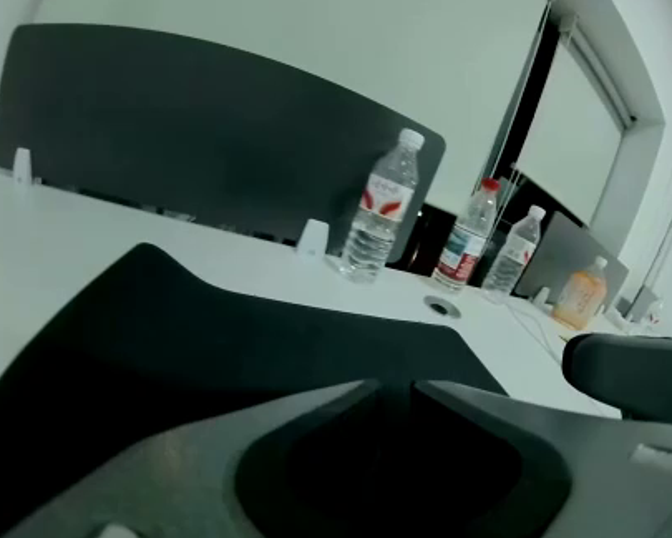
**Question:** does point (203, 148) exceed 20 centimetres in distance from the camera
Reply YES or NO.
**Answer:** YES

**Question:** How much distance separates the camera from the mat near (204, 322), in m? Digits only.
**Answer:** 0.218

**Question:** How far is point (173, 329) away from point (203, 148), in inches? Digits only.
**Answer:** 10.0

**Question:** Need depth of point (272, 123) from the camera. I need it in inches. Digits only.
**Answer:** 12.7

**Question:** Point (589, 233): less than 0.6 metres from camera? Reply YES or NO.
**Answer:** NO

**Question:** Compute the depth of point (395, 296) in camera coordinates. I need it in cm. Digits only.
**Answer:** 37.2

